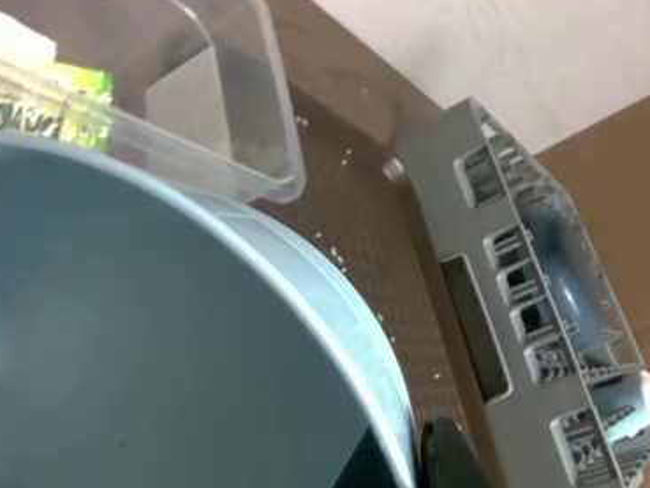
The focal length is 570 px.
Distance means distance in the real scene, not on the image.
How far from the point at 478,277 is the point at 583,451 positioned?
0.626 ft

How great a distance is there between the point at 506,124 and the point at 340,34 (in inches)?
17.94

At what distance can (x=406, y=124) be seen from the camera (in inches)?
28.38

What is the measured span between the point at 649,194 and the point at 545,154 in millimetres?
227

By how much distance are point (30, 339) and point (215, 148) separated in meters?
0.154

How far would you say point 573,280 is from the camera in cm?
63.0

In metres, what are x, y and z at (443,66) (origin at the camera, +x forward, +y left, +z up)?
(0.803, -0.169, 0.255)

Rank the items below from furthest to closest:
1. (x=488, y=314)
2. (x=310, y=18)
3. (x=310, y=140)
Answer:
(x=310, y=18), (x=488, y=314), (x=310, y=140)

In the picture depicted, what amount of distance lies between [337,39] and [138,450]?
58.0 centimetres

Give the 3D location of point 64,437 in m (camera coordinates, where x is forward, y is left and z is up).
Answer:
(0.142, 0.059, -0.045)

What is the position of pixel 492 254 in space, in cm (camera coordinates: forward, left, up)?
(56.6, -17.1, -1.1)

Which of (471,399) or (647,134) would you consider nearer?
(471,399)

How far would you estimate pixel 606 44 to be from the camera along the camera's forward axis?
85.4cm

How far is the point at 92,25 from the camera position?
295 mm

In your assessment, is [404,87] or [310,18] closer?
[310,18]

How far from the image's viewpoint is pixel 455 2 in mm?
689

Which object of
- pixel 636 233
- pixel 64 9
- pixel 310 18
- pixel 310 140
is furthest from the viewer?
pixel 636 233

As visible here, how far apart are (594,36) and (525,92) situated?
0.453 ft

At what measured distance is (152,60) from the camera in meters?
0.311

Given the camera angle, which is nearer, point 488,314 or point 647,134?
point 488,314

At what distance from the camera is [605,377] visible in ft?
2.318

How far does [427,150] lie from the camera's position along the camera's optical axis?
0.629m

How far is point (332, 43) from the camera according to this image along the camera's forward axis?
24.94 inches
